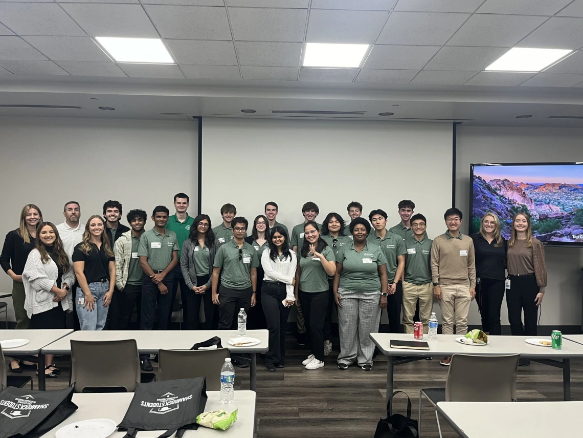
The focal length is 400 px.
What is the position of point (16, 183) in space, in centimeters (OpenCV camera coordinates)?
(-411, -53, 603)

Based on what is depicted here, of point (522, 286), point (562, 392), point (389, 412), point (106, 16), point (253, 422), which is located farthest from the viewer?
point (522, 286)

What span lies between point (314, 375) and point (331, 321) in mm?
1341

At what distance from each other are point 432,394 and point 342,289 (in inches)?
71.6

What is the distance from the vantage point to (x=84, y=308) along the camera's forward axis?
3953 mm

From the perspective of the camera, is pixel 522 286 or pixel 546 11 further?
pixel 522 286

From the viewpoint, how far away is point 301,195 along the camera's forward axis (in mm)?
5973

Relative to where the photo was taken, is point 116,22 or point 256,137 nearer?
point 116,22

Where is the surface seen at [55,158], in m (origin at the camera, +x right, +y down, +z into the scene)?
(-3.53, -0.91, 6.04)

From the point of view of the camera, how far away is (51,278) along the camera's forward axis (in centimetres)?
392

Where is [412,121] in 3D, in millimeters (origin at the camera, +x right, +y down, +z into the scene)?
(1781, -1431, 5953)

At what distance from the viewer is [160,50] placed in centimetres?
385

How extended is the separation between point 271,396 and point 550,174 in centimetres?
488

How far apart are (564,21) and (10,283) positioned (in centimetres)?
738

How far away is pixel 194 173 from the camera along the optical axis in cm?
618

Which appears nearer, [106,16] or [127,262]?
[106,16]

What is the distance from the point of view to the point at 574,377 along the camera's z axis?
13.9 ft

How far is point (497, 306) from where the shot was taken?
486 cm

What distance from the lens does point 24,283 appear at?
3883 millimetres

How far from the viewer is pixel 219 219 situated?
19.3 feet

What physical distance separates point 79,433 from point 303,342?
395cm

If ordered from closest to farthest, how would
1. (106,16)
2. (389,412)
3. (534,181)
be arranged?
1. (389,412)
2. (106,16)
3. (534,181)

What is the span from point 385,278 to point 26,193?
5.35 metres
